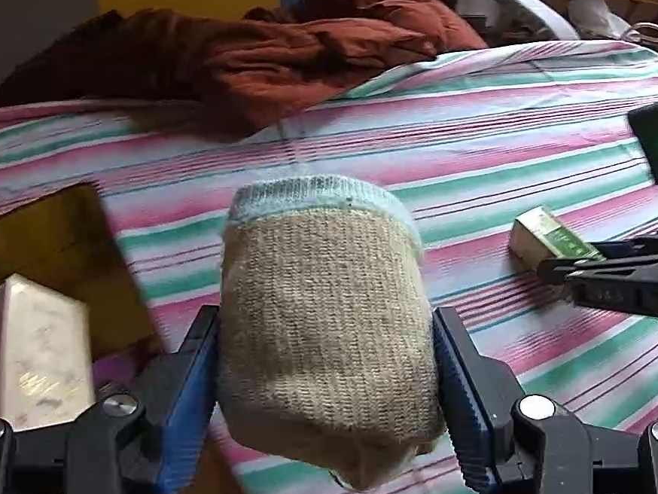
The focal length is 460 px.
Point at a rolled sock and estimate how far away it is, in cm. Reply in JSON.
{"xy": [321, 315], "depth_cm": 9.0}
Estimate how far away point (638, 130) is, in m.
0.183
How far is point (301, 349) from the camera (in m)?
0.087
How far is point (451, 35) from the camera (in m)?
0.669
